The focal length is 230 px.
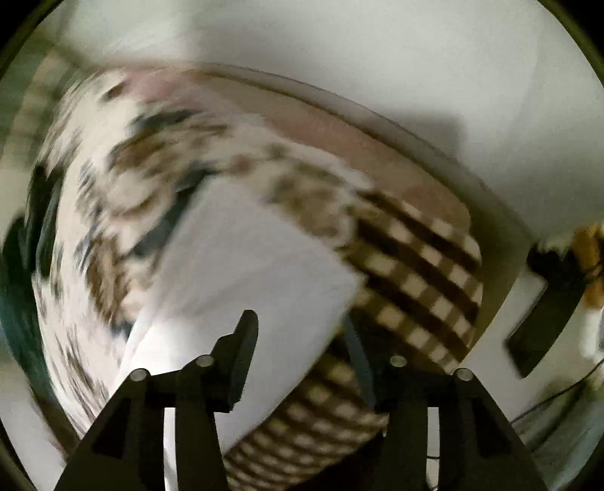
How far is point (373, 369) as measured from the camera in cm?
7.5

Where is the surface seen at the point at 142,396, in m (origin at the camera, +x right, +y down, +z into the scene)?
(-0.051, 0.045, 0.052)

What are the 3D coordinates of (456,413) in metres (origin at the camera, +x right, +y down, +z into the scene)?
(0.052, 0.052, 0.050)

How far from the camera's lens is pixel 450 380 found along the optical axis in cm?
6.4

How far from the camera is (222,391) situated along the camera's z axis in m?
0.06

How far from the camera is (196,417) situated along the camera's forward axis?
0.05m

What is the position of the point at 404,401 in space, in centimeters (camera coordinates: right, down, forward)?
(3.2, 4.4, 5.6)

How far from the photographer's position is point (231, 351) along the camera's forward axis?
0.08m

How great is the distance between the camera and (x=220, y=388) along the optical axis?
0.210ft

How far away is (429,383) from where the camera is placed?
2.60 inches

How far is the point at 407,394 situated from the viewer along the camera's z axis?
0.06 m

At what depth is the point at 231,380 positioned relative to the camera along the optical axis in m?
0.07
